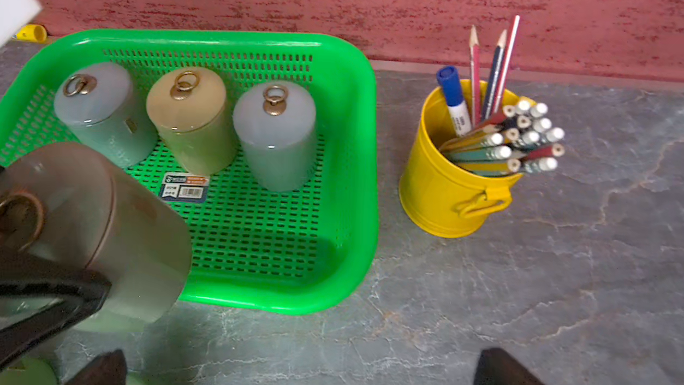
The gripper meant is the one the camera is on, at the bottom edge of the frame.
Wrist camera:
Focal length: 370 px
Q: In which lateral direction, left or right, does the green basket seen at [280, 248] sit relative to the gripper?
A: Left.
Q: How far do the fingertips need to slide left or right to match up with the tea canister seen at [273, 119]?
A: Left: 22 mm.
Q: Estimate how far from the lens the tea canister seen at [273, 119] is.
A: 341 mm.
Q: In the photo, does the olive canister seen at [186, 96] appear to the left of the hand?
A: Yes.
